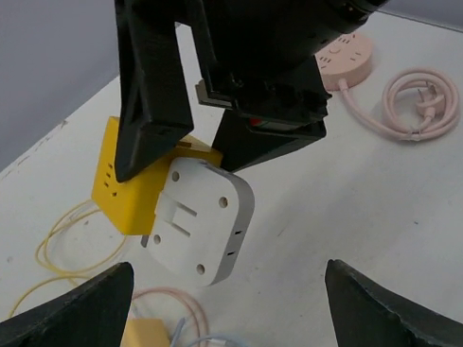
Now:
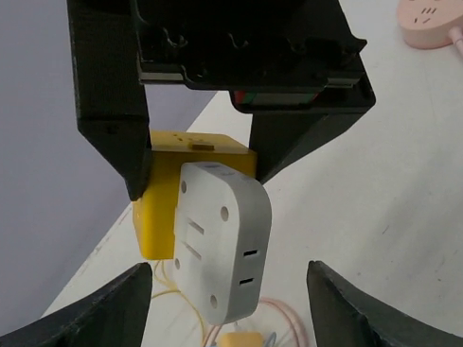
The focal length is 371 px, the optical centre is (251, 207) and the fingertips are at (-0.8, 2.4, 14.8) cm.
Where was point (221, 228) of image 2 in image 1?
[217, 213]
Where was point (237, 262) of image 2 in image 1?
[230, 239]
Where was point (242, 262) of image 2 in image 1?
[232, 239]
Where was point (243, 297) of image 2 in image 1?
[226, 266]
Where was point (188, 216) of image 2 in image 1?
[178, 200]
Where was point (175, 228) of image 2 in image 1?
[157, 209]
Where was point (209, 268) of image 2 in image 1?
[199, 243]
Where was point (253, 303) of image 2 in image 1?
[228, 271]
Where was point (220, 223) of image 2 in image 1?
[217, 209]
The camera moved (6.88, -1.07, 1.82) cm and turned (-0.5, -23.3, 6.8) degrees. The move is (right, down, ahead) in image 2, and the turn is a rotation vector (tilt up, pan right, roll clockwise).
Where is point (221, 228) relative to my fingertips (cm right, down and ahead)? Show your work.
Match in image 1: (217, 213)
Lens distortion: small
Corrected for the turn = (217, 213) rotated by (0.5, 23.3, -6.8) degrees = (372, 205)
Shift in x = 372 - 221 = 151 px
Pixels from centre = 372 - 251 = 121 px
Depth = (focal length × move right - pixels from centre × move ahead) / shift = (371 × 6.88 - 121 × 1.82) / 151 = (2552.48 - 220.22) / 151 = 2332.26 / 151 = 15.4 cm
Right of the camera = (x - centre x) × depth / focal length = (221 - 251) × 15.4 / 371 = -1.2 cm
Down from the camera = (y - centre y) × depth / focal length = (228 - 207) × 15.4 / 371 = 0.9 cm
From the fingertips = (right, down, depth) - fingertips = (-1.2, 0.9, 15.4) - (-0.8, 2.4, 14.8) = (-0.4, -1.5, 0.6) cm
If I closed now, would that point be between the fingertips? no
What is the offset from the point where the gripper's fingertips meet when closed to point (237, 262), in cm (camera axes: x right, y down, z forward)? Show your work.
Match in image 1: (230, 239)
Lens distortion: small
Corrected for the turn = (230, 239) rotated by (0.5, 23.3, -6.8) degrees = (390, 231)
Shift in x = 390 - 237 = 153 px
Pixels from centre = 390 - 251 = 139 px
Depth = (focal length × move right - pixels from centre × move ahead) / shift = (371 × 6.88 - 139 × 1.82) / 153 = (2552.48 - 252.98) / 153 = 2299.5 / 153 = 15.0 cm
Right of the camera = (x - centre x) × depth / focal length = (237 - 251) × 15.0 / 371 = -0.6 cm
Down from the camera = (y - centre y) × depth / focal length = (262 - 207) × 15.0 / 371 = 2.2 cm
From the fingertips = (right, down, depth) - fingertips = (-0.6, 2.2, 15.0) - (-0.8, 2.4, 14.8) = (0.2, -0.2, 0.2) cm
If I closed now, would that point be between the fingertips? yes
